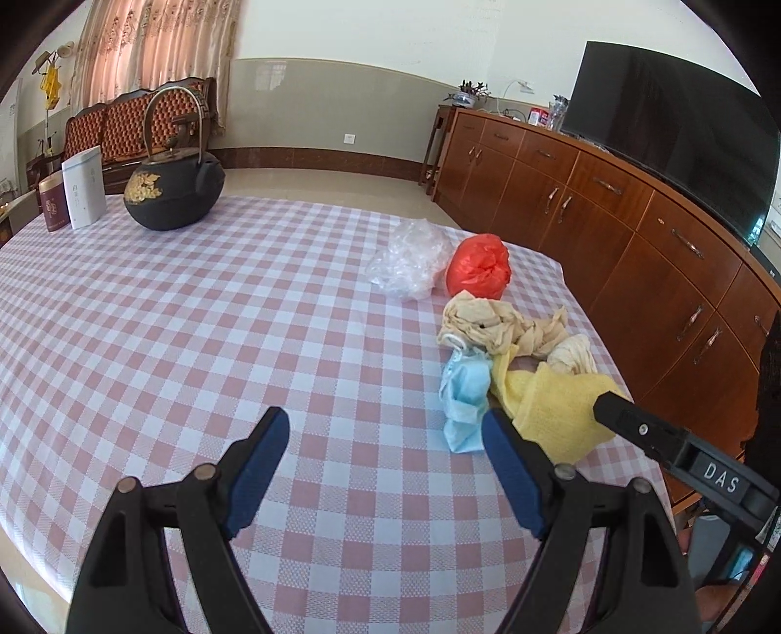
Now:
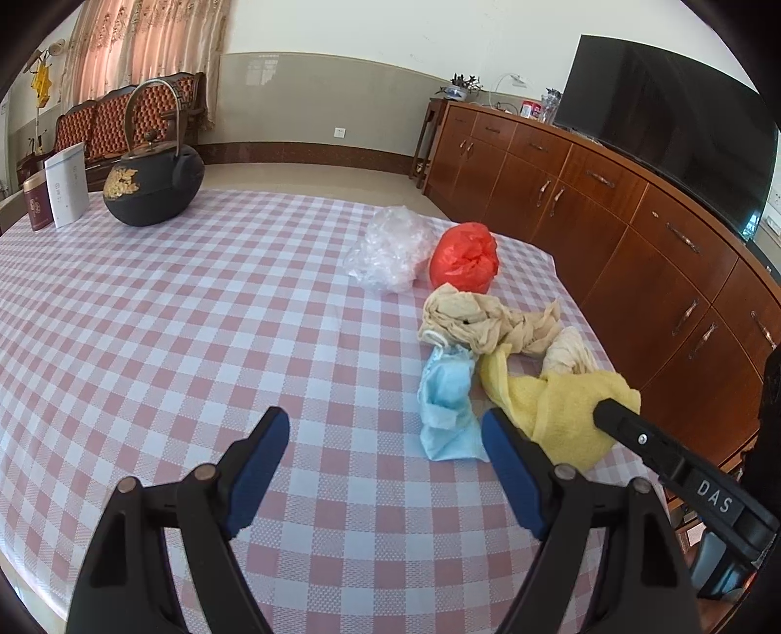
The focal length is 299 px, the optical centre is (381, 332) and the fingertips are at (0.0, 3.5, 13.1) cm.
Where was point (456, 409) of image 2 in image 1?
[476, 405]
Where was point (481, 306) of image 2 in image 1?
[495, 311]
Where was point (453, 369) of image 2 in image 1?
[474, 368]
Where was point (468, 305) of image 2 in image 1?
[484, 310]
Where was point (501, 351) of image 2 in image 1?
[508, 353]
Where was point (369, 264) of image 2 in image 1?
[392, 273]
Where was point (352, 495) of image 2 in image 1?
[380, 485]
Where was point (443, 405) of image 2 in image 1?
[465, 401]
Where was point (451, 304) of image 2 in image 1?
[468, 309]
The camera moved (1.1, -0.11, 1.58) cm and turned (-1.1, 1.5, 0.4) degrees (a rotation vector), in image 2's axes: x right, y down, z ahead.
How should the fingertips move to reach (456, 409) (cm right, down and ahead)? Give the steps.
Same point in image 1: (476, 405)
Lens distortion: too large to triangulate
Estimated depth: about 14.5 cm
Right of the camera: about 3.8 cm
Down from the camera: about 3.9 cm
Offset = (right, down, depth) - fingertips = (3.8, 3.9, 14.5) - (0.0, 3.5, 13.1) = (3.8, 0.4, 1.4) cm
Between the fingers? maybe
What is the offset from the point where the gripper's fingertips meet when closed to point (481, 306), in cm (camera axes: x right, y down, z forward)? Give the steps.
Same point in image 1: (495, 311)
Lens distortion: small
With the camera's turn undone = (495, 311) rotated by (1.1, -1.5, -0.4) degrees = (486, 305)
Parallax in x = 486 - 481 = 5 px, too small to triangulate
Estimated depth: about 19.0 cm
Right of the camera: about 6.6 cm
Down from the camera: about -1.8 cm
Offset = (right, down, depth) - fingertips = (6.6, -1.8, 19.0) - (0.0, 3.5, 13.1) = (6.6, -5.3, 5.9) cm
Between the fingers? no
